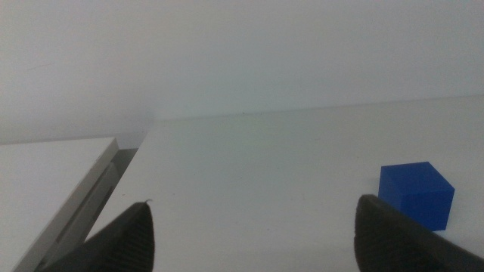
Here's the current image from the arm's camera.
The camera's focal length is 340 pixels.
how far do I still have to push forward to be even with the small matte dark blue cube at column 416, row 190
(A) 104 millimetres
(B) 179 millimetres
(B)
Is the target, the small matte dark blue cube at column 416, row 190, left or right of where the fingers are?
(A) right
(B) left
(A)
